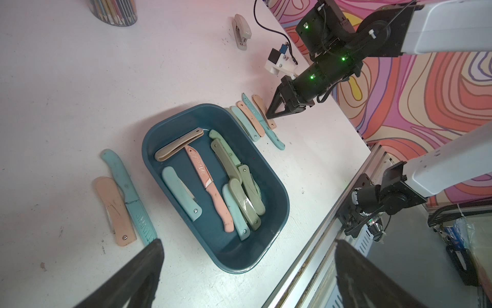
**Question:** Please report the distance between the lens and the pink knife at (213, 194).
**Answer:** 11.9 inches.

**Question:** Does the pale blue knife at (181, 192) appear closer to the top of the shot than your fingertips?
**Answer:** Yes.

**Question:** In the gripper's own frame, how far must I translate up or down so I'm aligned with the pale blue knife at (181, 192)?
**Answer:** Down by 3.7 inches.

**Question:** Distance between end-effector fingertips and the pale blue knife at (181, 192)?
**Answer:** 8.4 inches.

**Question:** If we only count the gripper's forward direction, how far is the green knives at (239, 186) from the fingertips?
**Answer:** 7.6 inches.

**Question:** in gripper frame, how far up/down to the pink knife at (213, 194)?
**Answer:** Down by 4.4 inches.

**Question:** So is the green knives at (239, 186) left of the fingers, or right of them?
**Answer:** Left.

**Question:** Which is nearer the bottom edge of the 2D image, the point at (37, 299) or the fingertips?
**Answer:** The point at (37, 299).

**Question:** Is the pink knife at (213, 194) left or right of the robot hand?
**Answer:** Left.

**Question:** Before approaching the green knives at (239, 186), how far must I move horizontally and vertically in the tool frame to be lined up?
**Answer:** Left by 0.5 inches, then down by 4.3 inches.

